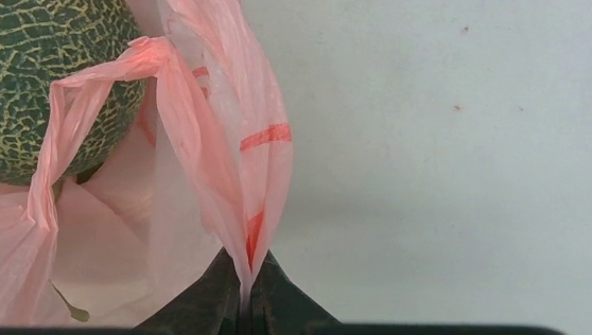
Between pixel (169, 244) and pixel (451, 141), how far is it? Round it. Tell me briefly. Answer: The real-world distance between pixel (451, 141) and pixel (169, 244) is approximately 21 centimeters.
Between pixel (90, 252) and pixel (297, 277), how far is it? Round it. Tell me briefly. Answer: The real-world distance between pixel (297, 277) and pixel (90, 252) is approximately 14 centimeters.
Between pixel (425, 286) and pixel (518, 227), how far is it? Round it. Tell me briefly. Answer: The real-world distance between pixel (518, 227) and pixel (425, 286) is approximately 8 centimeters.
For this image, determine the depth of pixel (502, 69). Round it. Tell me briefly. Answer: The distance between the lens and pixel (502, 69) is 34 centimeters.
Please report the distance between the lens and pixel (90, 252). Round it. Tell me briefly. Answer: Pixel (90, 252) is at a depth of 28 centimeters.
Is pixel (518, 227) nearer the camera than pixel (169, 244), or is it the reverse? Tell me briefly. Answer: Of pixel (518, 227) and pixel (169, 244), nearest the camera position is pixel (169, 244).
